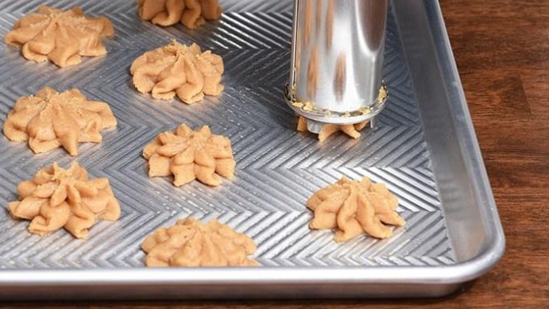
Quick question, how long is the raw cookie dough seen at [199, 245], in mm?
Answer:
50 mm
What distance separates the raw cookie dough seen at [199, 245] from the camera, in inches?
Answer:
30.7 in
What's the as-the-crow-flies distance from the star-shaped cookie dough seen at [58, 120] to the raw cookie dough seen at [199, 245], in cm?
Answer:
12.1 cm
